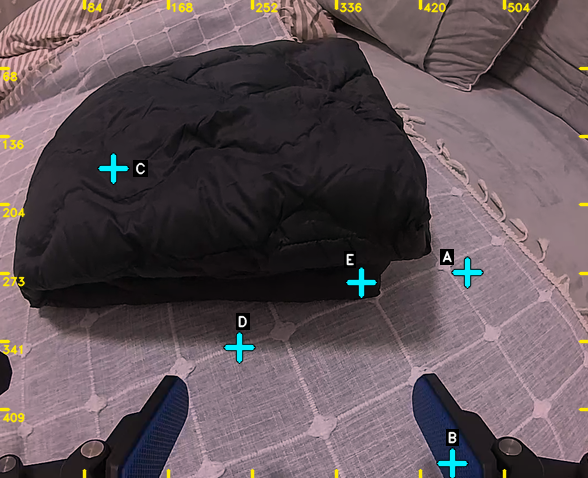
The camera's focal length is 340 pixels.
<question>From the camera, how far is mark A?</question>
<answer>25.4 centimeters.</answer>
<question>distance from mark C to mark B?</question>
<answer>22.0 centimeters.</answer>
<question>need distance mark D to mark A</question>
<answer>19.1 centimeters.</answer>
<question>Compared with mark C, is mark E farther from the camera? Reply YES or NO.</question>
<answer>YES.</answer>
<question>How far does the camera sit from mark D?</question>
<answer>21.3 centimeters.</answer>
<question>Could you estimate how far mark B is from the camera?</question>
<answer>7.1 centimeters.</answer>
